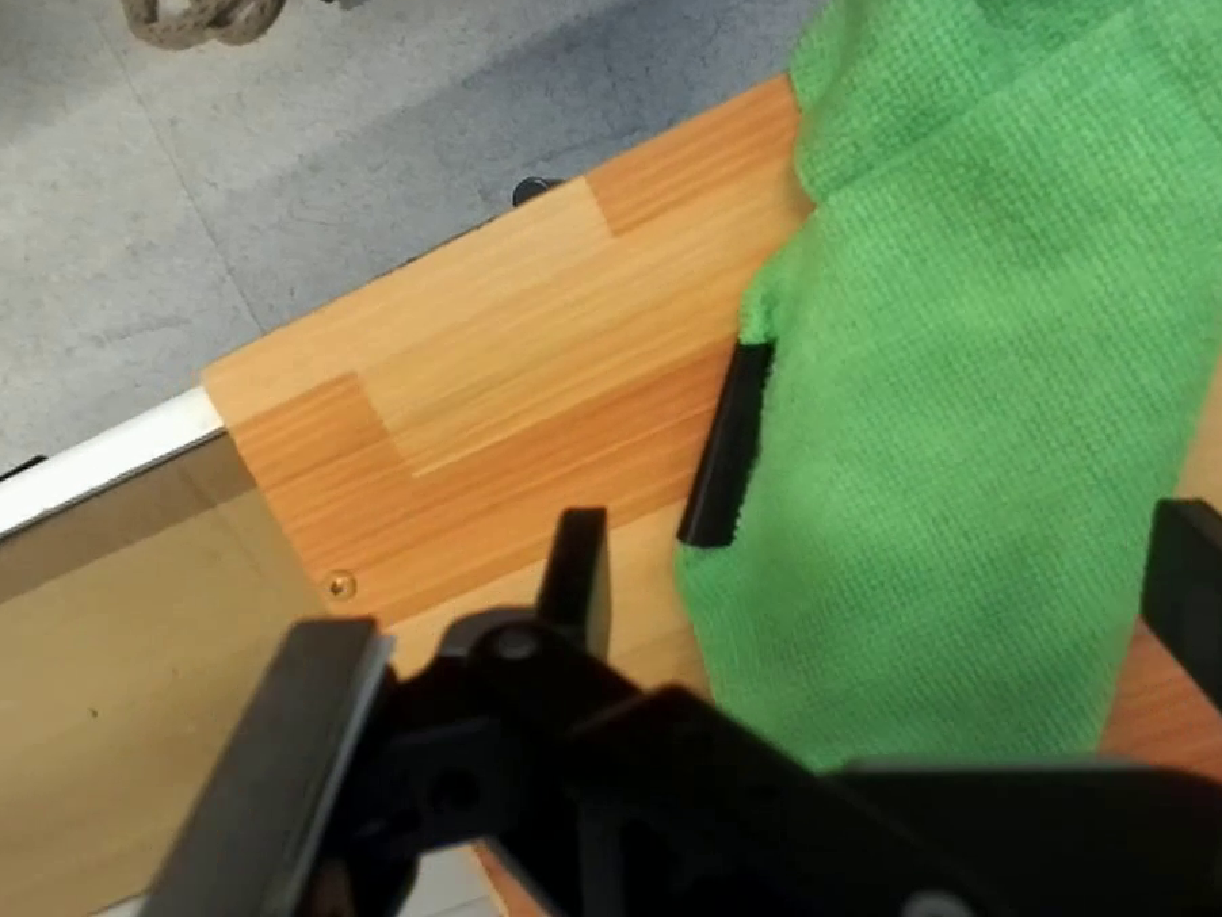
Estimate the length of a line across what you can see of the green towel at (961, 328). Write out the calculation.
Real span ~ 10.0 cm
Opposite edges: (754, 279), (1208, 387)
Apparent span = sqrt((1208 - 754)**2 + (387 - 279)**2) = 467 px
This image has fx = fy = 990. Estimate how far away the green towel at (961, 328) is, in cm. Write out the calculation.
Depth = focal length * real span / apparent span = 990 * 10.0 / 467 = 21.2 cm
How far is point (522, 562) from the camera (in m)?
0.246
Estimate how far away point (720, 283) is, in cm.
22.8
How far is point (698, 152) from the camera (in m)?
0.222
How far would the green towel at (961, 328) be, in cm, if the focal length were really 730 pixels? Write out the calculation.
Depth = focal length * real span / apparent span = 730 * 10.0 / 467 = 15.6 cm
